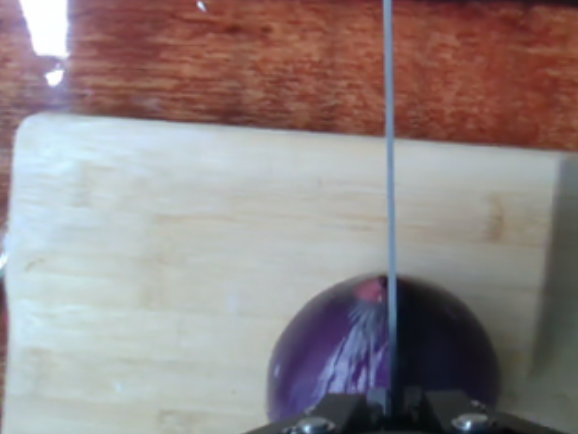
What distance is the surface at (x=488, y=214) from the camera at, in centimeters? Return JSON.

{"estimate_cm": 33.6}

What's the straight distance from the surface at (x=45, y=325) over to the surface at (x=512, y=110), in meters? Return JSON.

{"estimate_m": 0.217}

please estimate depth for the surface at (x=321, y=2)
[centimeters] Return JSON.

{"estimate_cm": 36.2}

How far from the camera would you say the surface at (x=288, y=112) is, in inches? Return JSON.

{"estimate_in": 14.5}

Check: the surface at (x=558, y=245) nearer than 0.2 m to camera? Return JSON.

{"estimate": false}

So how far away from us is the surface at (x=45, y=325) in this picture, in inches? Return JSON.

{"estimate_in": 14.7}

